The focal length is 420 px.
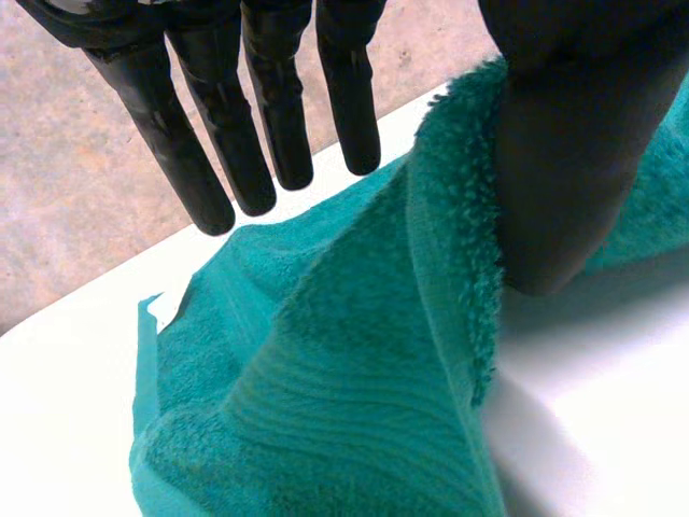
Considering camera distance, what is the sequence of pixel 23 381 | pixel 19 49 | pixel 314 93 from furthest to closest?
pixel 314 93
pixel 19 49
pixel 23 381

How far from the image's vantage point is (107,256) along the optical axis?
645mm

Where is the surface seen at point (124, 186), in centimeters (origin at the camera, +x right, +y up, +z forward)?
(-33.1, 11.2, 62.8)

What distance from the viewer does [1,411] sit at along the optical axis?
389 mm

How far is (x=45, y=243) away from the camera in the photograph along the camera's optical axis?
2.004 ft

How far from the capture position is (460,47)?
0.763 metres

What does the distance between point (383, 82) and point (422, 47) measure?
0.313 feet

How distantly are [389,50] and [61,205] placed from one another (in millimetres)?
570

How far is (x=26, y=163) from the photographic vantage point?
576 millimetres

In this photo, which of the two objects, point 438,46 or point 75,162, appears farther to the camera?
point 438,46

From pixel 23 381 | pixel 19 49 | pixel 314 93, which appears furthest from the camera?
pixel 314 93

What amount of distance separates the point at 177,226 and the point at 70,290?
183 mm

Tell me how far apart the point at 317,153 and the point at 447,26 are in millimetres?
327

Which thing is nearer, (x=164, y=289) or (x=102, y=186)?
(x=164, y=289)

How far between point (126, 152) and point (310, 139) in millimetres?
282

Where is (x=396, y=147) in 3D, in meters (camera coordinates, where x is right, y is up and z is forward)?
(0.072, 0.162, 0.594)

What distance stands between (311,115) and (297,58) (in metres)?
0.089

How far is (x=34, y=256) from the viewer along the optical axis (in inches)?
24.02

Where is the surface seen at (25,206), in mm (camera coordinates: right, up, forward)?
(-451, 79, 590)

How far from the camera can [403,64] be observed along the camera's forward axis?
0.732 metres

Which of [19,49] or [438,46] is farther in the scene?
[438,46]

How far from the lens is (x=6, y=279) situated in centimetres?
60.6

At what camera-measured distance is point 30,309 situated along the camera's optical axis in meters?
0.627
